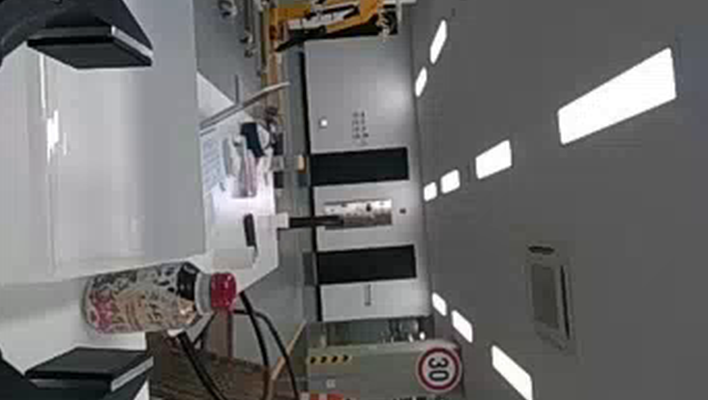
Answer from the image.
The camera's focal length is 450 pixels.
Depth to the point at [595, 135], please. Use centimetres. 293.0 cm from the camera.
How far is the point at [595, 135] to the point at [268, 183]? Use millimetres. Estimated: 2247 mm.
